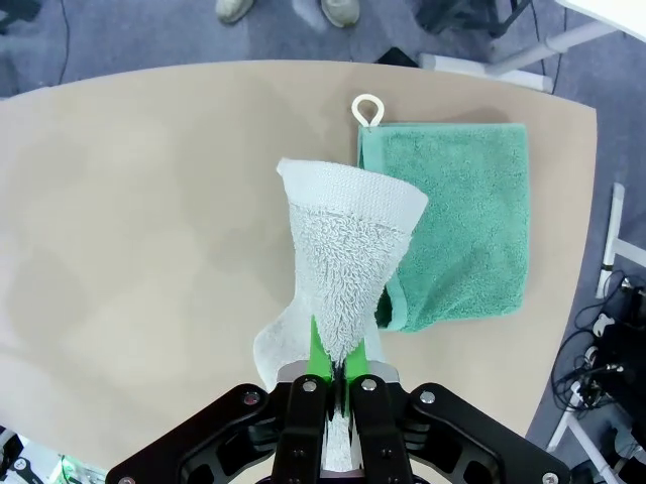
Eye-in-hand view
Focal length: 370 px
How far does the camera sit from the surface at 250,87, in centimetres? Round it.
32 cm.
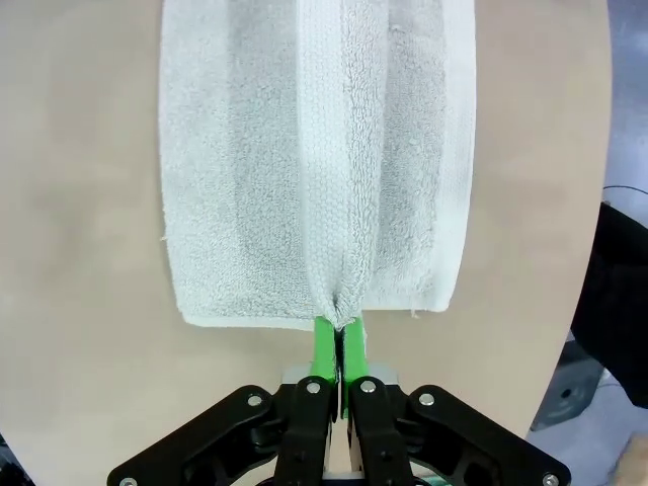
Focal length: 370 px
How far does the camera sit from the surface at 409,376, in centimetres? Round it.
24 cm.
